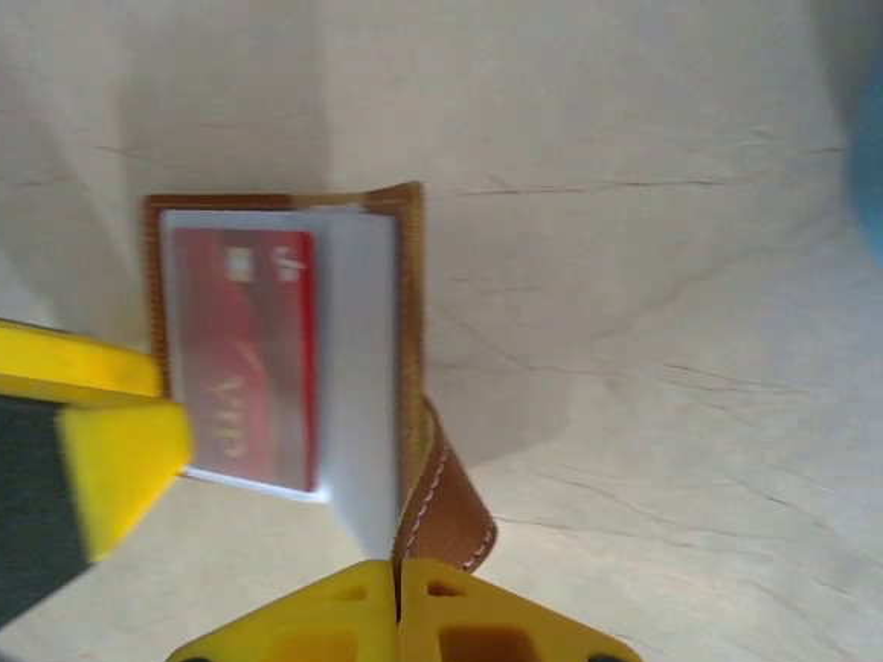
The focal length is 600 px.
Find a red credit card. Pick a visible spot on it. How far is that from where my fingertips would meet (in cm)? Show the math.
Where the fingertips would meet: pixel (397, 594), depth: about 9.3 cm
Red credit card: pixel (244, 282), depth: about 19.8 cm
Forward = object depth - fingertip depth = 19.8 - 9.3 = 10.5 cm
Right of the fingertips: about -4.9 cm
Down from the fingertips: about -6.3 cm
Distance = sqrt(forward^2 + right^2 + down^2) = sqrt(10.5^2 + (-4.9)^2 + (-6.3)^2) = 13.2 cm
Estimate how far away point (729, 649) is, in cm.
17.1
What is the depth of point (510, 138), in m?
0.167
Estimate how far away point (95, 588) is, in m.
0.263
